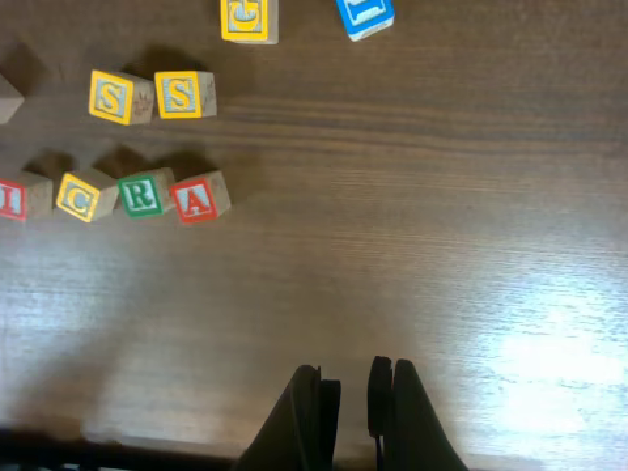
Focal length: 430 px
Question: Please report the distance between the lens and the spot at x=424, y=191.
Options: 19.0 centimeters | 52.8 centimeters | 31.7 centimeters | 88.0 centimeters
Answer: 31.7 centimeters

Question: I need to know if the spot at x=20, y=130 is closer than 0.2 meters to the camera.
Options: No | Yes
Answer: No

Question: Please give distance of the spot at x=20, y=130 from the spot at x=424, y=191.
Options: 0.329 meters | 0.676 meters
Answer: 0.329 meters

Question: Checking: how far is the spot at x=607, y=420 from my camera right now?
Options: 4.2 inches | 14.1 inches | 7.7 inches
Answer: 14.1 inches

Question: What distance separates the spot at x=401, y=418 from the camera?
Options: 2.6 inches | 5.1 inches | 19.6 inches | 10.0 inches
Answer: 2.6 inches

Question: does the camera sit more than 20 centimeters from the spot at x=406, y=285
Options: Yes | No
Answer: Yes

